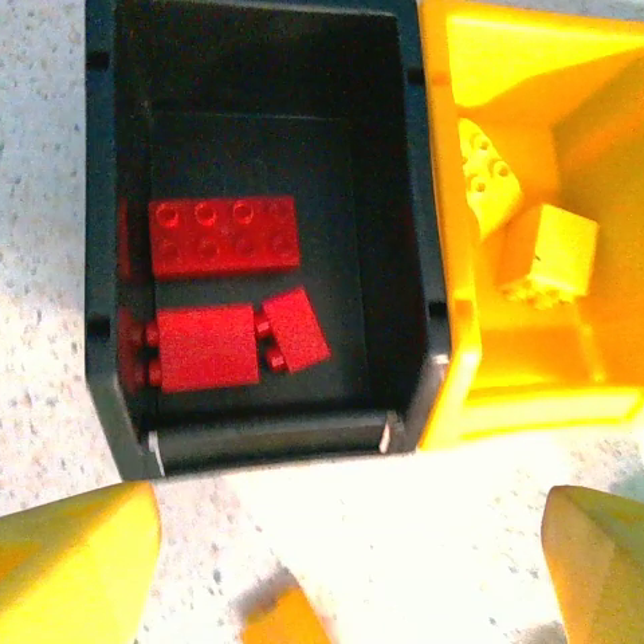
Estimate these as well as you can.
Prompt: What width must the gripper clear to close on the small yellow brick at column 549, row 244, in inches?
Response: 1.7

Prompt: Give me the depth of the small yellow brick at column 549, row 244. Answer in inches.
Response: 9.8

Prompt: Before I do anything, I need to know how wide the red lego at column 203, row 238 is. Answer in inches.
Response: 1.3

